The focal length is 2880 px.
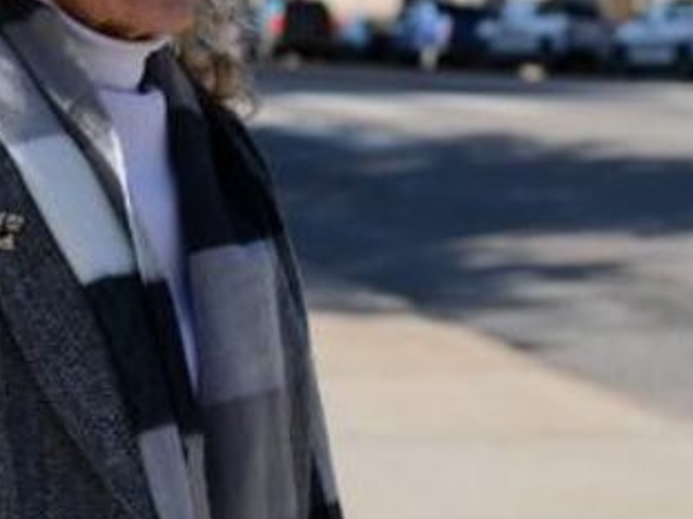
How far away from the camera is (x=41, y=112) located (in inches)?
104

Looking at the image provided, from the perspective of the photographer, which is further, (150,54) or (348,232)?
(348,232)

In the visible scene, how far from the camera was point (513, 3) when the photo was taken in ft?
192

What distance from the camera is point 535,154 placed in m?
24.7

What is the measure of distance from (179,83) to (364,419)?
25.3 ft

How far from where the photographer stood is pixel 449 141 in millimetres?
26911

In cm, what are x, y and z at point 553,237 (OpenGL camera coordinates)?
(131, 14, -1818)

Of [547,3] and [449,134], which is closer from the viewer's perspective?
[449,134]

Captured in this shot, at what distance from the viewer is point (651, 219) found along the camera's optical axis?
18967 mm

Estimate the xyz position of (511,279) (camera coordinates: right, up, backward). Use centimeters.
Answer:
(92, -11, -1607)

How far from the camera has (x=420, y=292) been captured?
1566cm

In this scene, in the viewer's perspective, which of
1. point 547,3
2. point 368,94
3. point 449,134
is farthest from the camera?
point 547,3

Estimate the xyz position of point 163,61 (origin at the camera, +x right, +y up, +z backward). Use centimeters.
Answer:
(-18, 20, -285)

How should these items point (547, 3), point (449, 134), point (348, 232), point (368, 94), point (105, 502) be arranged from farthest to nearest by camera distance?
1. point (547, 3)
2. point (368, 94)
3. point (449, 134)
4. point (348, 232)
5. point (105, 502)

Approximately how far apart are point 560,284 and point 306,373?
42.5 ft

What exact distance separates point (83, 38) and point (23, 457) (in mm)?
418

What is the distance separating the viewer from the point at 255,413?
8.91 ft

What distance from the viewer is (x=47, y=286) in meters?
2.56

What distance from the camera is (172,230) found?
8.98 ft

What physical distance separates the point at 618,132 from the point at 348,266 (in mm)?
11013

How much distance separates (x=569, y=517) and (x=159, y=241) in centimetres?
605

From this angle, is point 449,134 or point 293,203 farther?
point 449,134

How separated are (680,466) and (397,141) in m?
17.7
